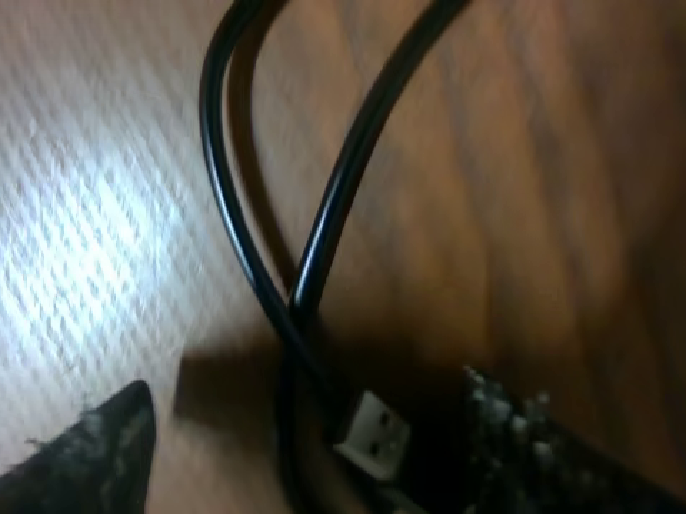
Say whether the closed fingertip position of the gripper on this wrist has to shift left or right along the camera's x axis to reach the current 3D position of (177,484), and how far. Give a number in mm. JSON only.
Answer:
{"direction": "left", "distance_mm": 29}

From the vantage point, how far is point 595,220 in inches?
3.73

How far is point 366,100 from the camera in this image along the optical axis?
0.295ft

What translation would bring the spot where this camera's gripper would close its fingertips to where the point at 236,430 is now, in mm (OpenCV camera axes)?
(-14, 5, 9)

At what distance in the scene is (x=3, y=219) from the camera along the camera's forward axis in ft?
0.31

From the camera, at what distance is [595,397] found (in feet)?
0.33

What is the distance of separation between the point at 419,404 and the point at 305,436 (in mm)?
26

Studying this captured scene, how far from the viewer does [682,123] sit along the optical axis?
91 millimetres

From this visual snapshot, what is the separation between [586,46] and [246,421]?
0.332 ft

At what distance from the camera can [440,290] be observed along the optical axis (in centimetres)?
9.7

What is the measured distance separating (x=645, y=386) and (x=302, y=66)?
94 mm

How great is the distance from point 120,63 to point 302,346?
6.8 cm

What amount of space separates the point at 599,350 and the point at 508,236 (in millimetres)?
30

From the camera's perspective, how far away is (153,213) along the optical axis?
0.09 metres

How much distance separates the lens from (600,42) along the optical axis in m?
0.09

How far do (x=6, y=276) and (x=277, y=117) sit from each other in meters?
0.07

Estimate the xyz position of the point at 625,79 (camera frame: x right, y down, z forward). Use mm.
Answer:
(51, -33, 90)

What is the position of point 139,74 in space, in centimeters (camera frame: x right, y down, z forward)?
(-4.1, -3.7, 8.9)

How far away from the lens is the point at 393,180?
0.306ft

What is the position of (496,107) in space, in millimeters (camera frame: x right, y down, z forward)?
(29, -28, 91)

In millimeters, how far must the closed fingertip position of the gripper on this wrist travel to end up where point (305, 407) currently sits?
8
